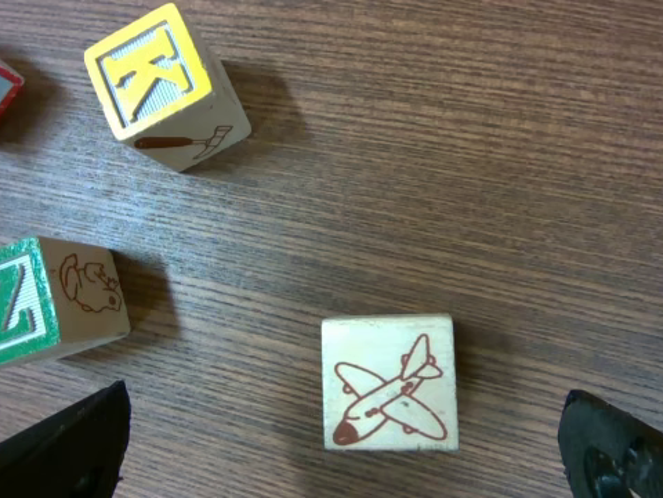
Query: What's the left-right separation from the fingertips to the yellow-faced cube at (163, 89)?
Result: 1.9 inches left
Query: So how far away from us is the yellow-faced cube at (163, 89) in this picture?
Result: approx. 4.6 inches
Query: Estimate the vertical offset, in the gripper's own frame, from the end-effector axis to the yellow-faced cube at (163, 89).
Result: 2.4 inches up
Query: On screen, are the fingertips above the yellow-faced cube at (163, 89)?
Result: no
